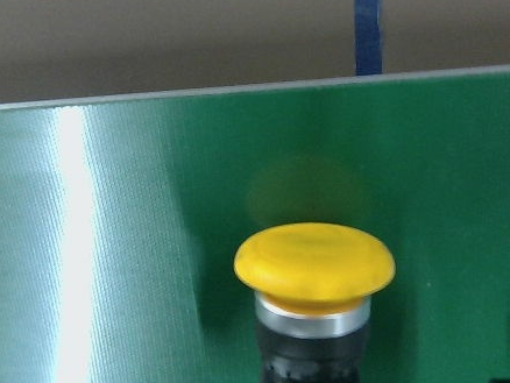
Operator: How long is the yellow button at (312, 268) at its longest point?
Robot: About 4.2 cm
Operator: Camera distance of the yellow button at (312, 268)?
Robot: About 13.4 cm
